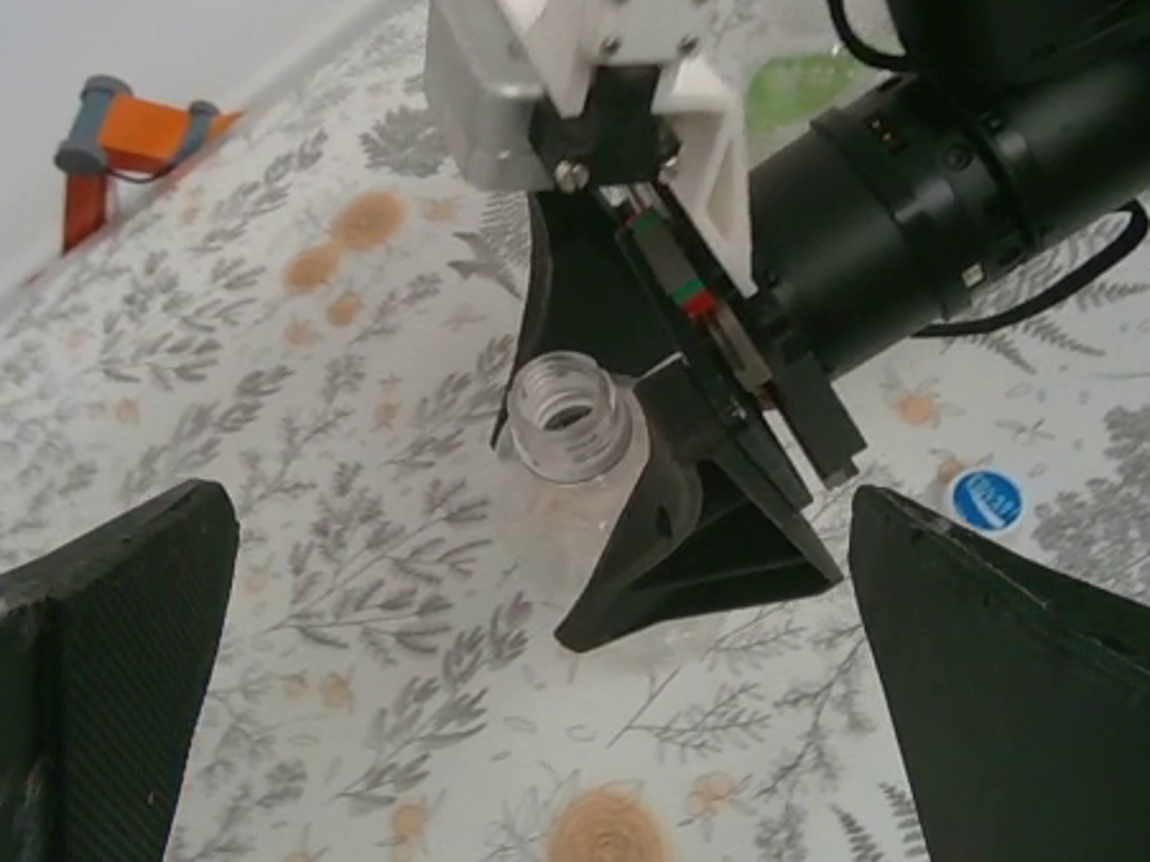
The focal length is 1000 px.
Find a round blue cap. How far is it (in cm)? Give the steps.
Pixel: (988, 503)
Edge pixels: (952, 501), (1023, 501)
Size in pixels = 1023 - 952 = 71 px
Real size ≈ 2.5 cm
Distance = focal length · real size / size in pixels = 1000 · 2.5 / 71 = 35.2 cm
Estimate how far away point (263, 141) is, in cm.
60.5
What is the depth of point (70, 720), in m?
0.10
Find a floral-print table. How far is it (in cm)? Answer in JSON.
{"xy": [358, 784], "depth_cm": 39.5}
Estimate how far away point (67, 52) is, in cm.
56.5
